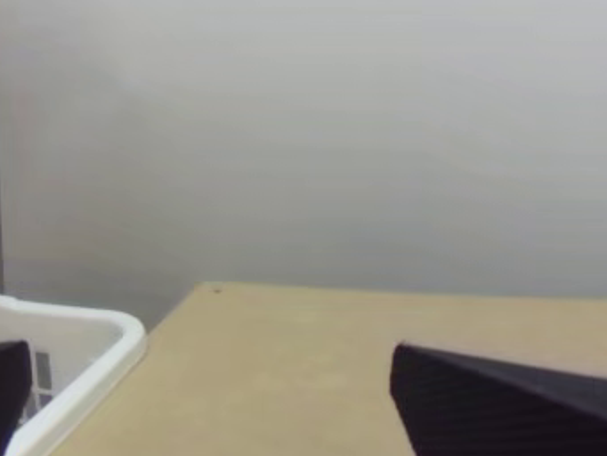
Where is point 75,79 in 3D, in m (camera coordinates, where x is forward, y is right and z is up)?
(0.714, -0.282, 0.187)

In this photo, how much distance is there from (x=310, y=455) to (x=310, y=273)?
1.480 ft

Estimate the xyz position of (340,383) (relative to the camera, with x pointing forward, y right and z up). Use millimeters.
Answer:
(340, 23, -88)

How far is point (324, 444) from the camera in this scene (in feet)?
0.945

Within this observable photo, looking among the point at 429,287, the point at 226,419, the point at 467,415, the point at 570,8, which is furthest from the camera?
the point at 429,287

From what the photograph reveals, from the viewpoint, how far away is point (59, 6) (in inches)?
27.09

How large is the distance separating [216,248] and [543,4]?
47.4 cm

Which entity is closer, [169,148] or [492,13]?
[492,13]

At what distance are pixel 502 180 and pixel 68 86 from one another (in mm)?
534

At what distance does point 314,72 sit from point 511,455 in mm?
616

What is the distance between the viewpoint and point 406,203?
68.1 cm

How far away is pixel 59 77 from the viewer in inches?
28.22

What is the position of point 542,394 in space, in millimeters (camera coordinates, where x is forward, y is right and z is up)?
(70, 30, -20)

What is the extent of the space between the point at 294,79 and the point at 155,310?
35.2 centimetres

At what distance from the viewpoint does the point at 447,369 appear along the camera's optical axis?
91mm

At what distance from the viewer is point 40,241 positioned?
793mm

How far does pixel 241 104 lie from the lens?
684 mm

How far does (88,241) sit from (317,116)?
13.71 inches

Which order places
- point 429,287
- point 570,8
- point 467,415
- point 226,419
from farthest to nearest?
point 429,287
point 570,8
point 226,419
point 467,415

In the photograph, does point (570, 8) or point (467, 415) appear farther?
point (570, 8)

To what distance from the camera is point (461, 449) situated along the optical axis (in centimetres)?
8.6

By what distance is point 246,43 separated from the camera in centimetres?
66.1
